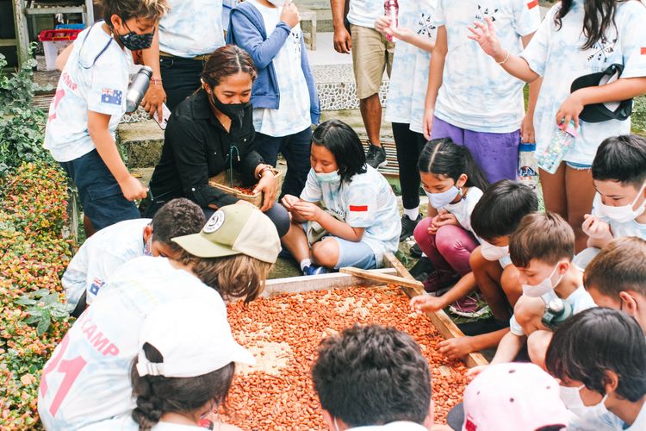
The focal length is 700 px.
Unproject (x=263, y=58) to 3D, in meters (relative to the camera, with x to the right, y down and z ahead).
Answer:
(-0.35, -0.91, 4.05)

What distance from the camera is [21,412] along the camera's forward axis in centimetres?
225

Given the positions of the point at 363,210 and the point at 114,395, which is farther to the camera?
the point at 363,210

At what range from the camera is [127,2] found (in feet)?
10.0

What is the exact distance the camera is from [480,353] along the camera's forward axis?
10.1ft

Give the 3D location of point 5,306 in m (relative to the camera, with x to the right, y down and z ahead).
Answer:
(-1.21, 0.35, 2.69)

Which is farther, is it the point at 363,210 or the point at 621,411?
the point at 363,210

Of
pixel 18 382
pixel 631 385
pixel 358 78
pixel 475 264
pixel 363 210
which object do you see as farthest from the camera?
pixel 358 78

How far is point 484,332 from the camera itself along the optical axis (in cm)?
342

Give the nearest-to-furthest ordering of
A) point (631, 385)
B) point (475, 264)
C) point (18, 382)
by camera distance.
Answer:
point (631, 385) < point (18, 382) < point (475, 264)

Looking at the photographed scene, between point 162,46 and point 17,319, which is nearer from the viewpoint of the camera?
point 17,319

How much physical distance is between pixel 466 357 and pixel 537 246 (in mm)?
690

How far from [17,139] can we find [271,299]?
1.96 m

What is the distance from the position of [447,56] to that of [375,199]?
875mm

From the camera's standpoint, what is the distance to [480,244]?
11.7 ft

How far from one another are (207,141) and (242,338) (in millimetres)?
1149

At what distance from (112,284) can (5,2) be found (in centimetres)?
566

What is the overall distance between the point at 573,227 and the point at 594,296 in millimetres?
1066

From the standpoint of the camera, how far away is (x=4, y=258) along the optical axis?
300 cm

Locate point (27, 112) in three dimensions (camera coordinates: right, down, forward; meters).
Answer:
(-1.92, -0.67, 4.55)

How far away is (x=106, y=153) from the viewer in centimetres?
329

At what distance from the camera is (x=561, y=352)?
1.98m

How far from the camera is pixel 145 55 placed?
4055 millimetres
